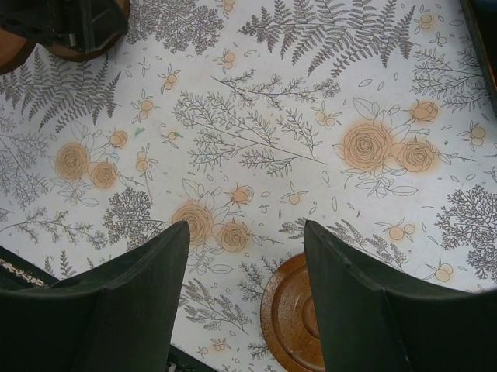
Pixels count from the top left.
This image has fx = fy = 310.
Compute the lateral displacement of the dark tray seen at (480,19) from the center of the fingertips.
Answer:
right: 17.9 centimeters
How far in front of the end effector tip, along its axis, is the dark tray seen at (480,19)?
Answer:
16.9 centimeters
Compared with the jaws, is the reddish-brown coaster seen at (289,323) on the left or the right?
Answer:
right
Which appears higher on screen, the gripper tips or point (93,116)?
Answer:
point (93,116)
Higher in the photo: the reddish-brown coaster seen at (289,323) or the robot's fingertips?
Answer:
the robot's fingertips
